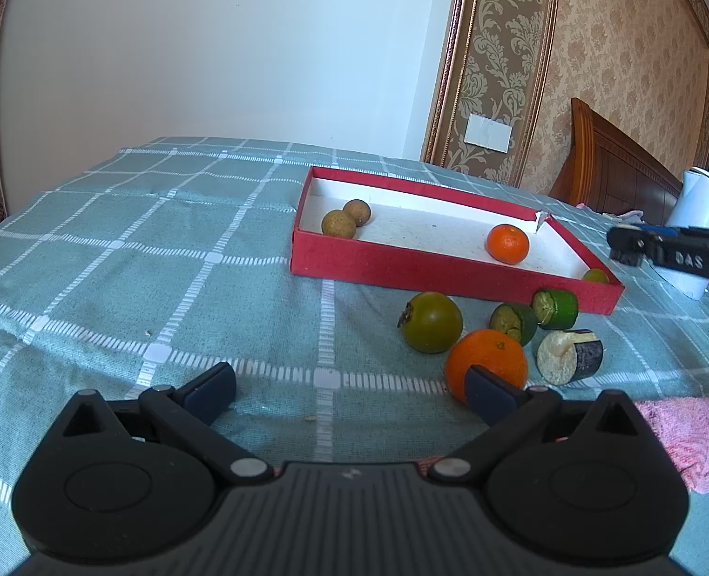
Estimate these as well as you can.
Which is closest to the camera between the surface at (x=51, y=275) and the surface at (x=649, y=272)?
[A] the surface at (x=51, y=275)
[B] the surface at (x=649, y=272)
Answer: [A]
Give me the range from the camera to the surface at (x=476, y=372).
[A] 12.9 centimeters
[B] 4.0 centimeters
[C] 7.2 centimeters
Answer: [A]
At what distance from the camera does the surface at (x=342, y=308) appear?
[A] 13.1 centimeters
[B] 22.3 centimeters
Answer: [B]
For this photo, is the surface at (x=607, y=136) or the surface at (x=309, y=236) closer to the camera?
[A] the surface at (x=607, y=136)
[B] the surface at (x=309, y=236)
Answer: [B]
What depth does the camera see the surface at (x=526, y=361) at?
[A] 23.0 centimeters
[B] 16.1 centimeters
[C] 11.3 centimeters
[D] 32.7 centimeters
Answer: [B]
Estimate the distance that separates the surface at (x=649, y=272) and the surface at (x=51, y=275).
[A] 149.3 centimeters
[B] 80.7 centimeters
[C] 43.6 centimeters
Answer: [B]
